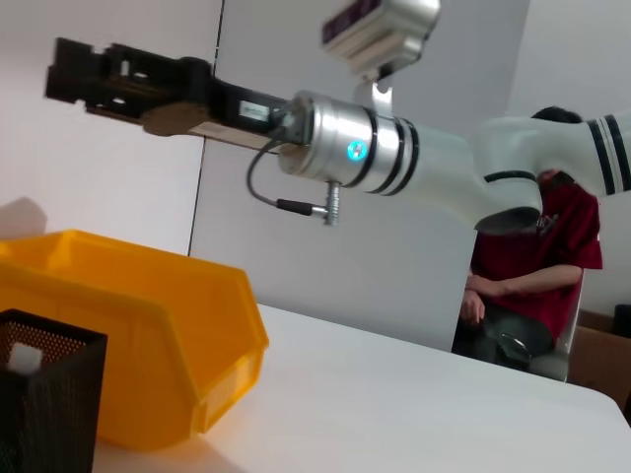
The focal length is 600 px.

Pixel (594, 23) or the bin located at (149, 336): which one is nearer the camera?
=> The bin located at (149, 336).
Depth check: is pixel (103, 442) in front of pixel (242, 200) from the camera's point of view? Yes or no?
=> Yes.
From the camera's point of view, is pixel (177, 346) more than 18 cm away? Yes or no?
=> Yes.
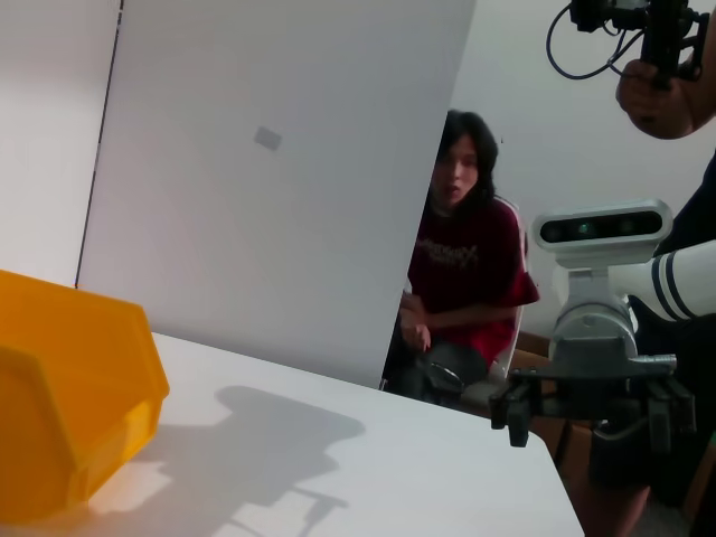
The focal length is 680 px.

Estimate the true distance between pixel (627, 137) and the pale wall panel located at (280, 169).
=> 229.9 cm.
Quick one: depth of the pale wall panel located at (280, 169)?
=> 83.4 cm.
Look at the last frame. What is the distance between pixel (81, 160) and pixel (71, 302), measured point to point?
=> 31.3 cm.
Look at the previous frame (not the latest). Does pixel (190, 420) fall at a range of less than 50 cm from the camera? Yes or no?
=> Yes.
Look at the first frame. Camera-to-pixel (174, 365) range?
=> 42.3 cm.
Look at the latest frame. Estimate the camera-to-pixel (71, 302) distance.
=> 53.6 cm.
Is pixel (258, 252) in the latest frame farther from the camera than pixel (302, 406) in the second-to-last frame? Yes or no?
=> Yes.
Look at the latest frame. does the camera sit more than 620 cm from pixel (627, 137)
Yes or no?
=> No.
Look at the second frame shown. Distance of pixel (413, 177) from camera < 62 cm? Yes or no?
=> No.
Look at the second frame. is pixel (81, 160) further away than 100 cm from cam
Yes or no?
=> No.
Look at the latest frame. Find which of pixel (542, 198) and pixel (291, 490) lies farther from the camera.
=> Pixel (542, 198).
